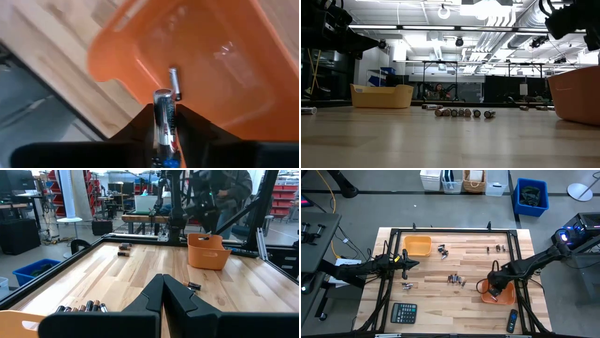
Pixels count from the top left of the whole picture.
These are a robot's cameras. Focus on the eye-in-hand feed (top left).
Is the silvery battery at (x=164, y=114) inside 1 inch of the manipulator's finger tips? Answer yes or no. Yes
